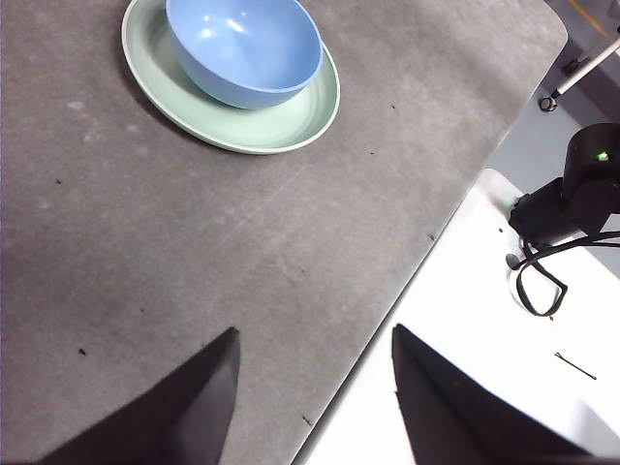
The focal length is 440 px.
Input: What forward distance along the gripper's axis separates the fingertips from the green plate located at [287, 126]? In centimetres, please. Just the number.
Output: 32.9
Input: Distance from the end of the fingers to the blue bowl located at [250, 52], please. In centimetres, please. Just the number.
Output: 38.2
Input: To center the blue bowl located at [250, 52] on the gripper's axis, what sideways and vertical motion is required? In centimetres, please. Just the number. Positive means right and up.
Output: -6.7, 8.5
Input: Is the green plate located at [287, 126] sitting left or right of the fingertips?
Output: left
